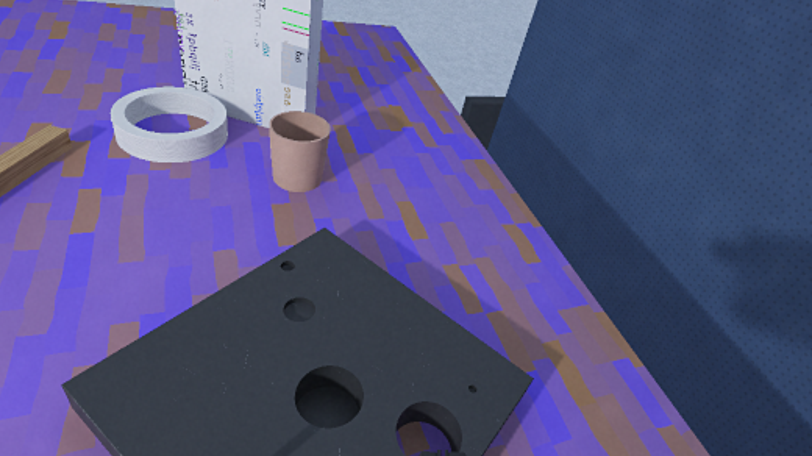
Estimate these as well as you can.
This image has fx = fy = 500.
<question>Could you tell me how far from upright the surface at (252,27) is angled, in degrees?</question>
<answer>0</answer>
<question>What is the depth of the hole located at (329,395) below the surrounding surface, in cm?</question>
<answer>2.3</answer>
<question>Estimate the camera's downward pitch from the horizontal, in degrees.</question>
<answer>41</answer>
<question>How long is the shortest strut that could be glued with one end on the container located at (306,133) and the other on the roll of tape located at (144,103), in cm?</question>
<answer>5.8</answer>
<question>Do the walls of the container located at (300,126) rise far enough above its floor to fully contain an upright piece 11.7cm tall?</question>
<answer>no</answer>
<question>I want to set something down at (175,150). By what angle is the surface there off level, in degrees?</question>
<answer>90</answer>
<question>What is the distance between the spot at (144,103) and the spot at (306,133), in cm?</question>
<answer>16.6</answer>
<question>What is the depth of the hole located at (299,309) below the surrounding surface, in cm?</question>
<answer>0.5</answer>
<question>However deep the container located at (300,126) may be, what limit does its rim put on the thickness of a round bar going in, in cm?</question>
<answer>4.8</answer>
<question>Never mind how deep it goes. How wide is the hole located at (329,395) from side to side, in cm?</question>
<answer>3.9</answer>
